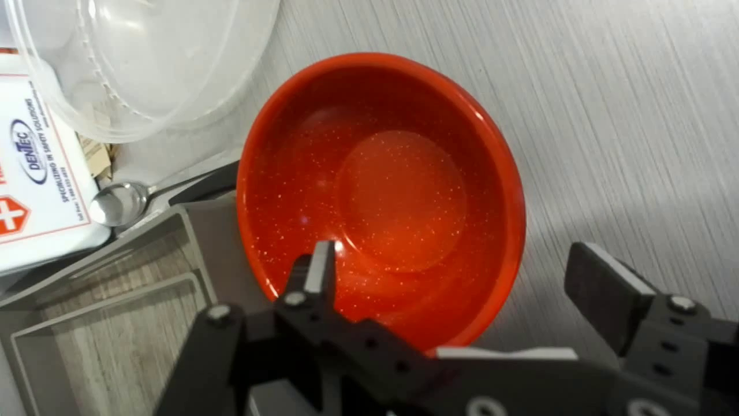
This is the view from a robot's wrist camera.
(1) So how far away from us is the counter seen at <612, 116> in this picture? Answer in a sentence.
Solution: The camera is separated from the counter seen at <612, 116> by 21.2 cm.
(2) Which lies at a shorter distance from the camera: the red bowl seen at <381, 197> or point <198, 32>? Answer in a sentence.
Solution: Comparing the red bowl seen at <381, 197> and point <198, 32>, the smaller distance from the camera belongs to the red bowl seen at <381, 197>.
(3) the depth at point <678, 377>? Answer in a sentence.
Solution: From the viewpoint of this photo, point <678, 377> is 8.3 cm away.
